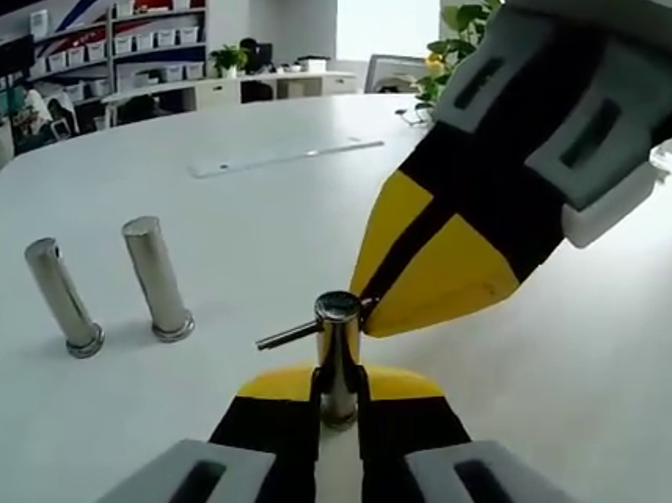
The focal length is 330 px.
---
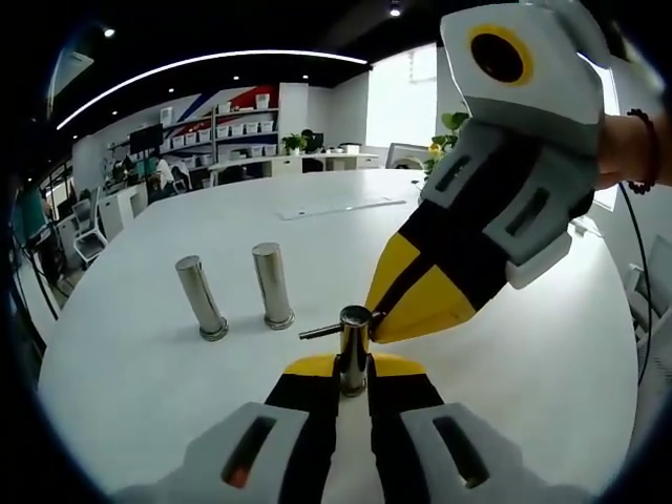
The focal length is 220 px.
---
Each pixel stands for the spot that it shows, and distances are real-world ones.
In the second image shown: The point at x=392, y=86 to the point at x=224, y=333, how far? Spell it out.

Four hundred twenty-seven centimetres

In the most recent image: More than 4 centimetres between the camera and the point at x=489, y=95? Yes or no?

Yes

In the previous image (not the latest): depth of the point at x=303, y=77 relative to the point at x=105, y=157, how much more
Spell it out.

Two hundred seventy-one centimetres

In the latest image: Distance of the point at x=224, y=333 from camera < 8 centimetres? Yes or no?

No

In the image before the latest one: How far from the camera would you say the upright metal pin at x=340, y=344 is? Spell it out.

Ten centimetres

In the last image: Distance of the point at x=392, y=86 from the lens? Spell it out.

Three hundred two centimetres

